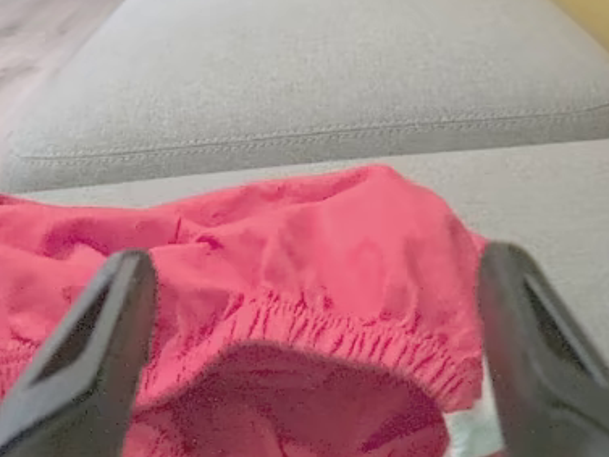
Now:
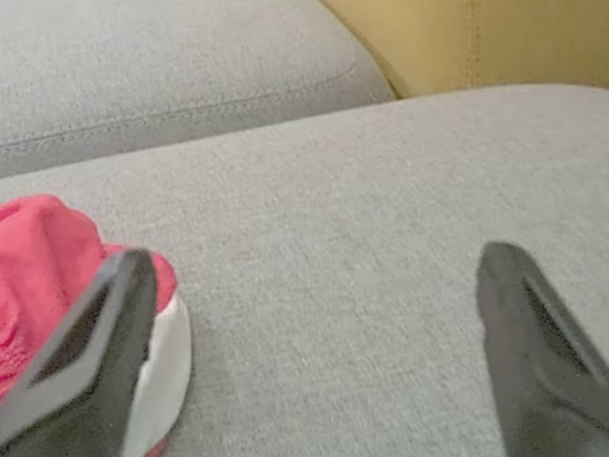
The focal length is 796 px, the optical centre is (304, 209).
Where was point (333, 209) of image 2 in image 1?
out of view
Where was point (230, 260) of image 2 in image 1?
[546, 262]
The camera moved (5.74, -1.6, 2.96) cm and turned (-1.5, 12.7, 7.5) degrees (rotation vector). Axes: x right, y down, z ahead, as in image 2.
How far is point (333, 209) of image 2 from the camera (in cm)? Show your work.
Match in image 1: out of view, so can't triangulate
Depth by eye: about 35.3 cm
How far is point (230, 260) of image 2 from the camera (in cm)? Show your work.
Match in image 1: (546, 262)
Lens distortion: small
With the camera's turn undone = (546, 262) rotated by (1.5, -12.7, -7.5) degrees = (366, 220)
Parallax in x = 366 - 230 = 136 px
Pixels from centre = 366 - 304 = 62 px
Depth = (focal length * move right - pixels from centre * move ahead) / parallax = (796 * 5.74 - 62 * 2.96) / 136 = (4569.04 - 183.52) / 136 = 4385.52 / 136 = 32.2 cm
